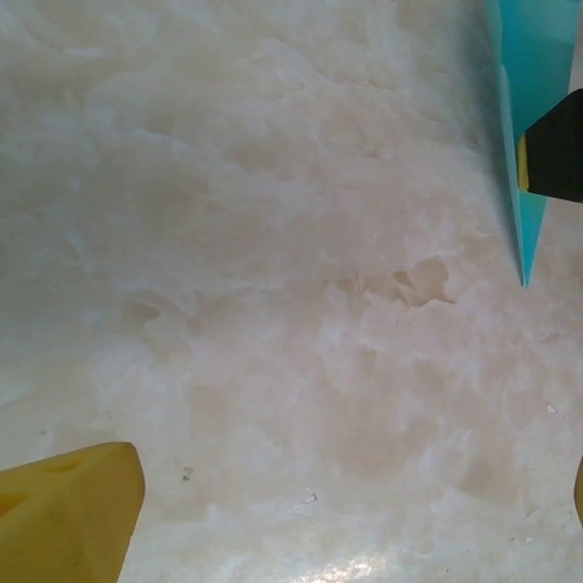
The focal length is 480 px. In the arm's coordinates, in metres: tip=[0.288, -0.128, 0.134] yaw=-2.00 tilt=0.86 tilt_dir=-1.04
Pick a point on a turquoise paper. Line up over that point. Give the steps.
Turquoise paper: pixel (535, 30)
Going straight down, the gripper lands at: (191, 431)
Gap right in the picture ≈ 0.177 m
Gap up in the picture ≈ 0.240 m
Picture right, in the arm's axes = (cos(yaw), sin(yaw)) = (cos(-2.00), sin(-2.00)) = (-0.416, -0.909)
Picture up, in the arm's axes = (-sin(yaw), cos(yaw)) = (0.909, -0.416)
Move = gap right × picture right + gap up × picture up = 0.177 × (-0.416, -0.909) + 0.240 × (0.909, -0.416) = (0.145, -0.261) m
Goal = tip + move = (0.288, -0.128) + (0.145, -0.261) = (0.433, -0.389) m
Distance to move = √(0.145² + (-0.261)²) = 0.299 m
Lined up before the move (within 0.02 m)? 0.299 ≥ 0.02, so no
